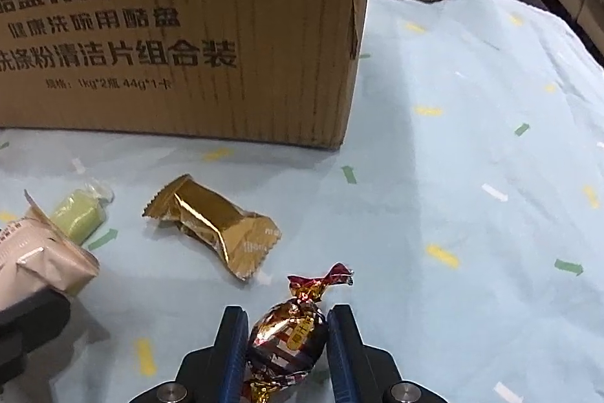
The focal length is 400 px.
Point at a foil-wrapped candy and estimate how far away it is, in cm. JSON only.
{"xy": [291, 334], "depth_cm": 11.3}
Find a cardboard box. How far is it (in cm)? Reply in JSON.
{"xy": [152, 24], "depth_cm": 13.9}
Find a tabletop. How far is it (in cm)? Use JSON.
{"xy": [507, 153], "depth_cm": 19.2}
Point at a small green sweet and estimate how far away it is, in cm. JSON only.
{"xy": [81, 211], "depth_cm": 16.1}
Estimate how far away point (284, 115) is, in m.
0.174
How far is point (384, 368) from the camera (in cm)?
9.1
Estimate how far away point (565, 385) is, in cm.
12.1
